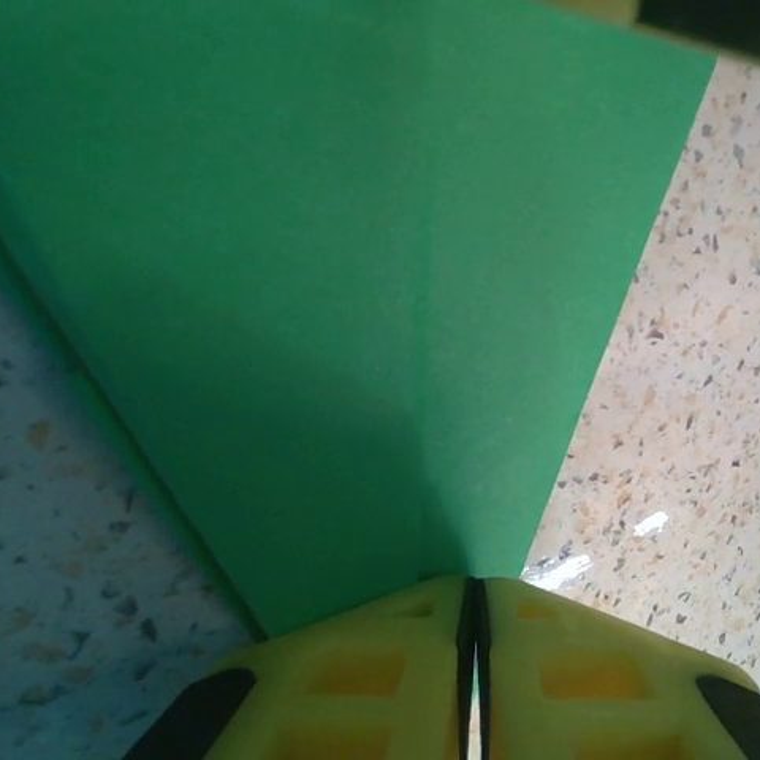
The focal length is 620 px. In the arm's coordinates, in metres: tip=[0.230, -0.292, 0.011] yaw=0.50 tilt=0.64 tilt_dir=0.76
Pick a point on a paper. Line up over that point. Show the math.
Paper: at (358, 287)
Where the gripper would land: (467, 598)
Error right in the image ≈ -0.016 m
Error up in the image ≈ 0.050 m
Image right, in the arm's axes = (cos(yaw), sin(yaw)) = (cos(0.50), sin(0.50)) = (0.878, 0.479)
Image up, in the arm's axes = (-sin(yaw), cos(yaw)) = (-0.479, 0.878)
Move = error right · image right + error up · image up = -0.016 · (0.878, 0.479) + 0.050 · (-0.479, 0.878) = (-0.038, 0.036) m
Target = tip + move = (0.230, -0.292) + (-0.038, 0.036) = (0.192, -0.256) m
Distance to move = √((-0.038)² + 0.036²) = 0.052 m
Already lined up (within 0.02 m)? 0.052 ≥ 0.02, so no
